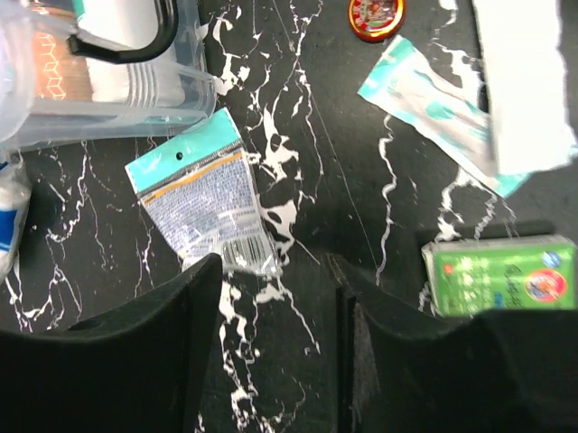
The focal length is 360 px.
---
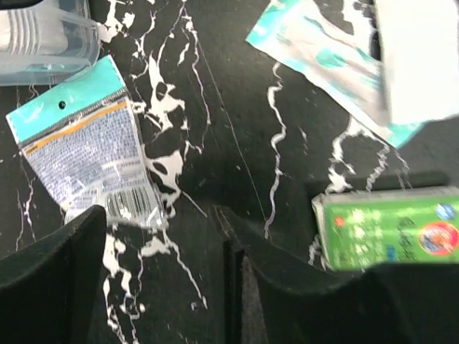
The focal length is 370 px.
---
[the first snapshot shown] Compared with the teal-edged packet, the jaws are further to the right in the image.
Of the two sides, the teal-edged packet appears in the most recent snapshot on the left.
